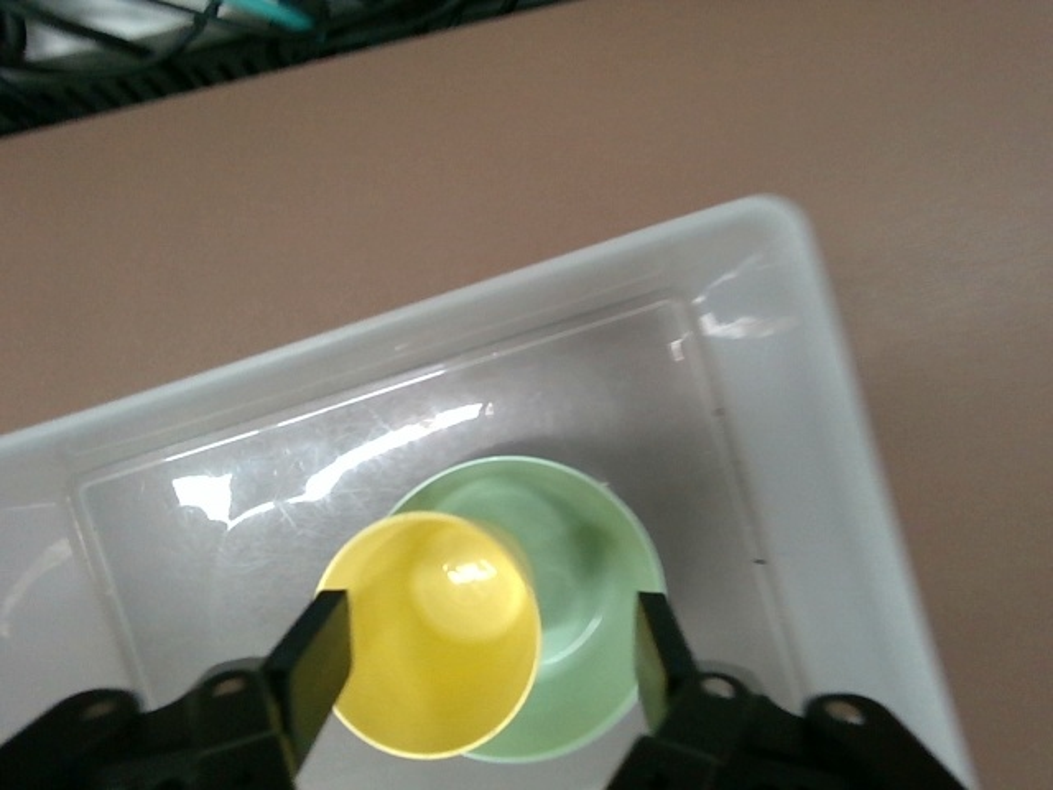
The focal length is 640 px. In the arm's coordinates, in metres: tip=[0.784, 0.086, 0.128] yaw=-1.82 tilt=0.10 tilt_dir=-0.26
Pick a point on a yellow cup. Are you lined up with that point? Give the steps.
Yellow cup: pixel (431, 632)
Going straight down, the gripper lands at: (507, 558)
Offset right in the image ≈ -0.035 m
Offset up in the image ≈ -0.038 m
Image right, in the arm's axes = (cos(yaw), sin(yaw)) = (cos(-1.82), sin(-1.82)) = (-0.247, -0.969)
Image up, in the arm's axes = (-sin(yaw), cos(yaw)) = (0.969, -0.247)
Move = offset right × image right + offset up × image up = -0.035 × (-0.247, -0.969) + (-0.038) × (0.969, -0.247) = (-0.028, 0.043) m
Target = tip + move = (0.784, 0.086) + (-0.028, 0.043) = (0.756, 0.129) m
Distance to move = √((-0.028)² + 0.043²) = 0.051 m
Lined up (within 0.02 m)? 0.051 ≥ 0.02, so no
